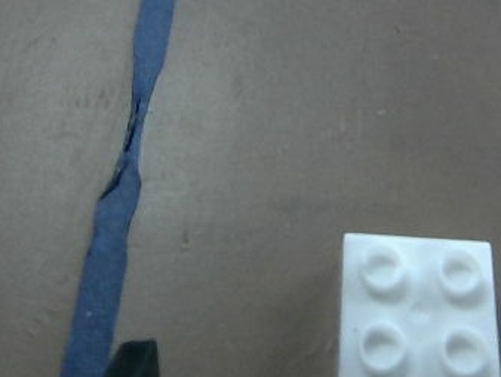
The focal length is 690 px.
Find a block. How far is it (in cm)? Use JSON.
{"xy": [418, 296], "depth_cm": 14.1}
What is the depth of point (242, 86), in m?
0.190
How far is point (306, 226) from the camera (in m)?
0.170
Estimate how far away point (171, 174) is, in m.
0.176
